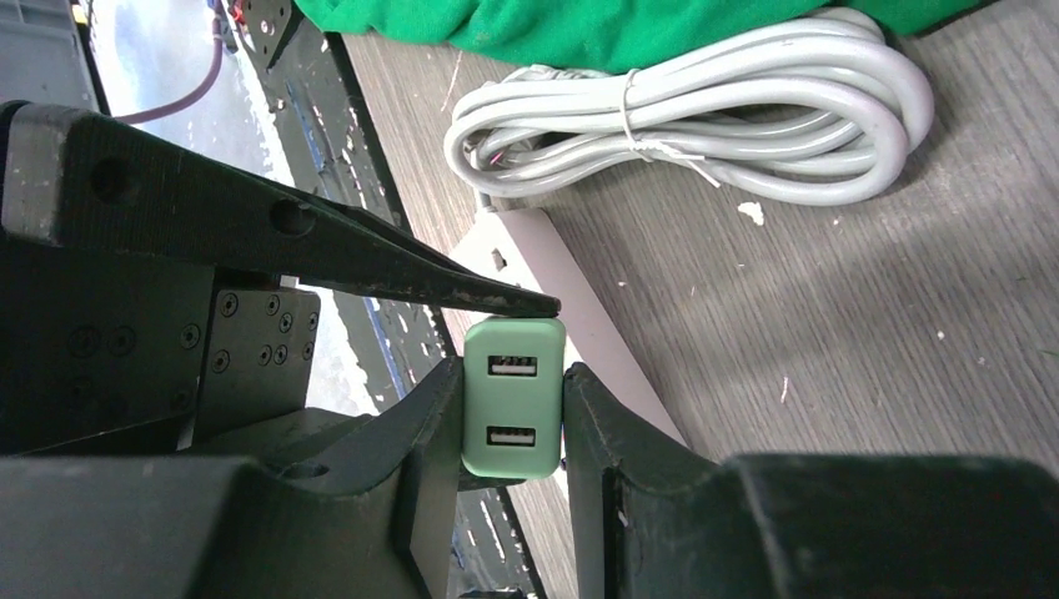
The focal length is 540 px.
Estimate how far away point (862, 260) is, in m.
0.169
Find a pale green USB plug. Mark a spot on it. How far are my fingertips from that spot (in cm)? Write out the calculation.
Where the fingertips would meet: pixel (511, 371), depth ≈ 14.9 cm
Pale green USB plug: pixel (512, 346), depth ≈ 13.4 cm
Ahead = object depth − fingertip depth = 13.4 − 14.9 = -1.5 cm
Right of the fingertips ≈ 0.0 cm
Down from the fingertips ≈ -0.8 cm
Total distance = √(ahead² + right² + down²) = √((-1.5)² + 0.0² + (-0.8)²) = 1.7 cm
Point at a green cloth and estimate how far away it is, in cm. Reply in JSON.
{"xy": [612, 36], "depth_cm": 19.6}
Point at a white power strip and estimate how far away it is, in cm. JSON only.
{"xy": [512, 250], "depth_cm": 23.3}
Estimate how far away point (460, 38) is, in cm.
25.5
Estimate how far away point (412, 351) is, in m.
0.356
